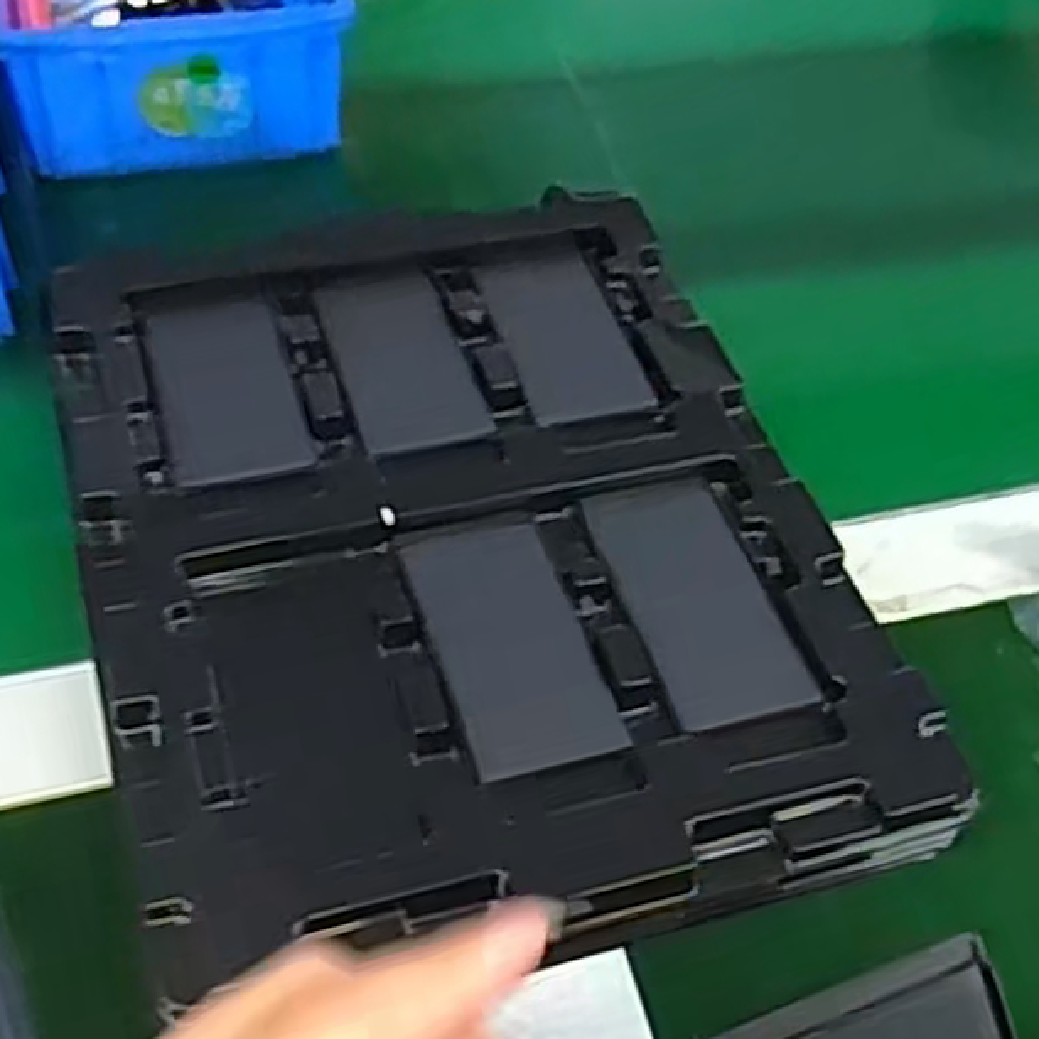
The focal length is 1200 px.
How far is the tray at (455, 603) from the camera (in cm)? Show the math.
Edge pixels: (125, 841), (950, 721)
Actual size ~ 26.0 cm
Apparent size = sqrt((950 - 125)**2 + (841 - 721)**2) = 834 px
Distance = focal length * actual size / apparent size = 1200 * 26.0 / 834 = 37.4 cm
